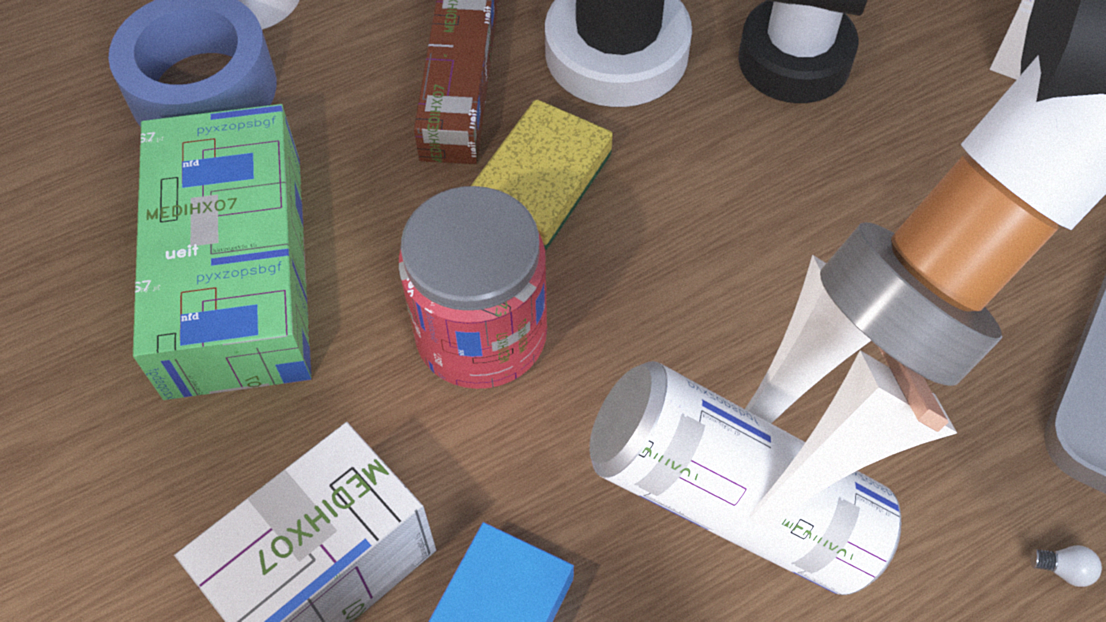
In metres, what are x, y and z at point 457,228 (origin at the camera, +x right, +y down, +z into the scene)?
(-0.057, -0.049, 0.674)

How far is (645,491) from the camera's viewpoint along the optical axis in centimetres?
46.3

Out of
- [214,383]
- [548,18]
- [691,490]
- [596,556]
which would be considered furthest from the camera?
[548,18]

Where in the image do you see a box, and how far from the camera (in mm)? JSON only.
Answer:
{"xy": [220, 254], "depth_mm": 726}

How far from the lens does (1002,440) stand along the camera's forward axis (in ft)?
2.382

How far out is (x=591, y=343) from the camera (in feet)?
2.504

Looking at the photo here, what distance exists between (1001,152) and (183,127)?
0.562m

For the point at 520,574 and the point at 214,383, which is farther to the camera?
the point at 214,383

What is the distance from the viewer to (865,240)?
0.431 meters

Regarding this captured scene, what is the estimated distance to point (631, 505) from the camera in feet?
2.314

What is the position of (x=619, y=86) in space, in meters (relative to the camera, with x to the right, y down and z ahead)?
(0.050, -0.167, 0.843)

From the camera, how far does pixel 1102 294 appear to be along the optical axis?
0.764 metres

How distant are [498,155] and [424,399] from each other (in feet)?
0.615

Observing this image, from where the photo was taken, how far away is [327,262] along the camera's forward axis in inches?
31.39

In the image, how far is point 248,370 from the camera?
2.384 feet

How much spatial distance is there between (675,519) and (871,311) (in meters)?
0.310

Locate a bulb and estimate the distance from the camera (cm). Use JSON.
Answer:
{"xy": [1070, 564], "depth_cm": 66.5}

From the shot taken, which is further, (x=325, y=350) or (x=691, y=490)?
(x=325, y=350)

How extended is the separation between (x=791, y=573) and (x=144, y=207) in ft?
1.553
